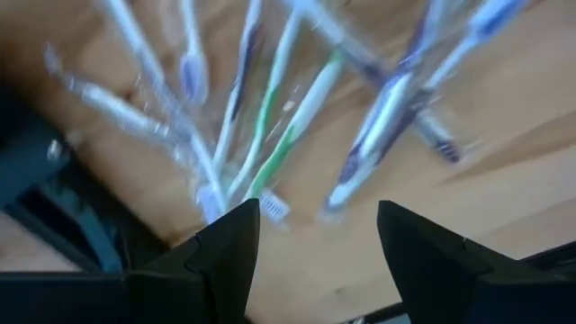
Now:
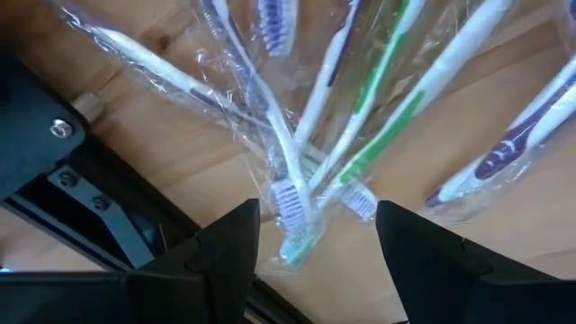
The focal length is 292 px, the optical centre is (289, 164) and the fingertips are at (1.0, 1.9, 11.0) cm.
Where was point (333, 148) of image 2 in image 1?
[243, 165]
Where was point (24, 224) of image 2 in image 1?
[17, 232]
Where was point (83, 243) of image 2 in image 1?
[62, 245]
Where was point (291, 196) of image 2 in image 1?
[213, 203]
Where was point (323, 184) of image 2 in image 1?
[239, 193]
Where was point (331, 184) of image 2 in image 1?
[245, 192]
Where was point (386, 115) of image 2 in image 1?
[274, 142]
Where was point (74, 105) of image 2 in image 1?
[66, 138]
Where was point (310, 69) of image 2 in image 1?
[221, 112]
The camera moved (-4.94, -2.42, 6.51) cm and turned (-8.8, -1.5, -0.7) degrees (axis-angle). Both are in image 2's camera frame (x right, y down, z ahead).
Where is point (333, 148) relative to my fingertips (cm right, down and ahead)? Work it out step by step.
Same point in image 1: (243, 165)
Lens distortion: small
Corrected for the turn = (243, 165) rotated by (8.8, 1.5, 0.7) degrees = (251, 119)
Disparity in x = 251 - 333 = -82 px
Pixels from centre = 251 - 289 = -38 px
Depth = (focal length × move right - pixels from centre × move ahead) / disparity = (292 × (-4.94) - (-38) × 6.51) / (-82) = (-1442.48 - (-247.38)) / (-82) = -1195.1 / (-82) = 14.6 cm
Right of the camera = (x - centre x) × depth / focal length = (333 - 289) × 14.6 / 292 = 2.2 cm
Down from the camera = (y - centre y) × depth / focal length = (148 - 164) × 14.6 / 292 = -0.8 cm
From the fingertips = (right, down, depth) - fingertips = (2.2, -0.8, 14.6) - (1.0, 1.9, 11.0) = (1.2, -2.7, 3.6) cm
If I closed now, would that point be between the fingertips? no
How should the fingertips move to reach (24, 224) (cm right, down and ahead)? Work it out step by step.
Same point in image 1: (17, 232)
Lens distortion: small
Corrected for the turn = (17, 232) rotated by (8.8, 1.5, 0.7) degrees = (36, 182)
Disparity in y = 182 - 224 = -42 px
Pixels from centre = 182 - 164 = 18 px
Depth = (focal length × move down - pixels from centre × move ahead) / disparity = (292 × (-2.42) - 18 × 6.51) / (-42) = (-706.64 - 117.18) / (-42) = -823.82 / (-42) = 19.6 cm
Right of the camera ≈ -18.0 cm
Down from the camera ≈ 4.1 cm
From the fingertips = (right, down, depth) - fingertips = (-18.0, 4.1, 19.6) - (1.0, 1.9, 11.0) = (-19.0, 2.2, 8.6) cm
If I closed now, would that point be between the fingertips? no
